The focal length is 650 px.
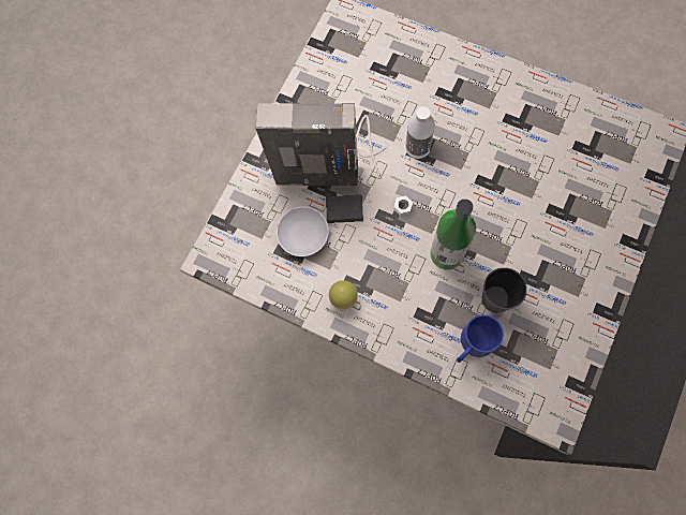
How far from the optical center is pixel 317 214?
148.1cm

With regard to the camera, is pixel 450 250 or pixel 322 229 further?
pixel 322 229

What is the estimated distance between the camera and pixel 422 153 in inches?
59.69

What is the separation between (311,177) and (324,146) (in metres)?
0.166

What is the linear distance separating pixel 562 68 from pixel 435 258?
1.519m

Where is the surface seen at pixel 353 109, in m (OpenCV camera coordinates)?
(0.020, -0.288, 1.263)

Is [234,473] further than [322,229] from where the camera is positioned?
Yes

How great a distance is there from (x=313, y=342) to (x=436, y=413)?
0.492 metres

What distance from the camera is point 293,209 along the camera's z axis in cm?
148.2

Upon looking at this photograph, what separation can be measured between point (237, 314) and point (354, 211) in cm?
99.8

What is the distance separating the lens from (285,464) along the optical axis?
86.14 inches

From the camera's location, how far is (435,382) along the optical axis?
4.559 feet

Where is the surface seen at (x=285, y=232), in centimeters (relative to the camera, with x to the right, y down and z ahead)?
(-13.2, -5.8, 149.0)

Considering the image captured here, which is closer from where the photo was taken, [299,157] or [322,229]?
[299,157]

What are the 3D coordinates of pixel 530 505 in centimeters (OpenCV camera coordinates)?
(61.3, 81.3, 211.7)

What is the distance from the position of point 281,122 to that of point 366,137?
34.6 cm

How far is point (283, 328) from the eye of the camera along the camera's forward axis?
7.606ft

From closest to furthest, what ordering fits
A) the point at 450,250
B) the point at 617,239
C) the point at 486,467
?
the point at 450,250
the point at 617,239
the point at 486,467

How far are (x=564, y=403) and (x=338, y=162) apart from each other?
27.72 inches

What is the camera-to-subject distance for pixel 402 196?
1490 mm

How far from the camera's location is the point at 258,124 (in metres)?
1.263

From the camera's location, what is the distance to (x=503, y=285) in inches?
56.09

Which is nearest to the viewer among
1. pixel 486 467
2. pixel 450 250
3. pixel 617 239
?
pixel 450 250
